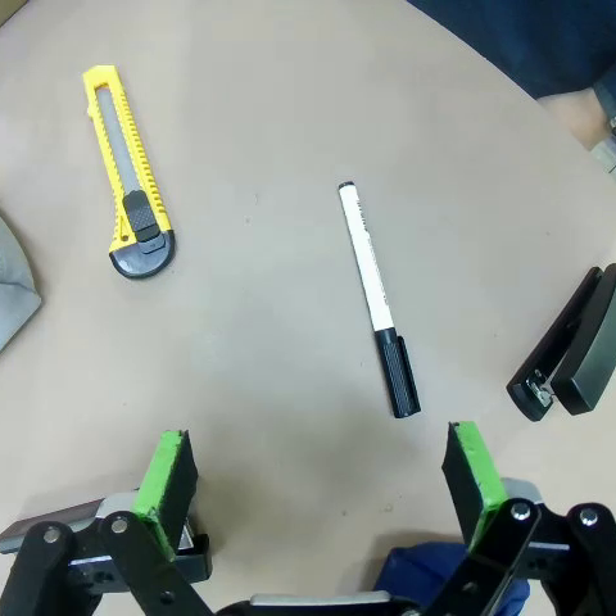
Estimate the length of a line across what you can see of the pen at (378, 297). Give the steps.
Real size ≈ 14.1 cm
Endpoints: (350, 182), (408, 416)
Size in pixels = √((408 − 350)² + (416 − 182)²) = 241 px
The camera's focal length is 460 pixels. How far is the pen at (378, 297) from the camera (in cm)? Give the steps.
Distance from the camera = focal length × real size ÷ size in pixels = 460 × 14.1 ÷ 241 = 26.9 cm
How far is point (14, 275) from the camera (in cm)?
20.4
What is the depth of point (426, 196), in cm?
27.5
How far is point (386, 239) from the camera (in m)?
0.268
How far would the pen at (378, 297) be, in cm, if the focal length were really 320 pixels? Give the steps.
Distance from the camera = focal length × real size ÷ size in pixels = 320 × 14.1 ÷ 241 = 18.7 cm
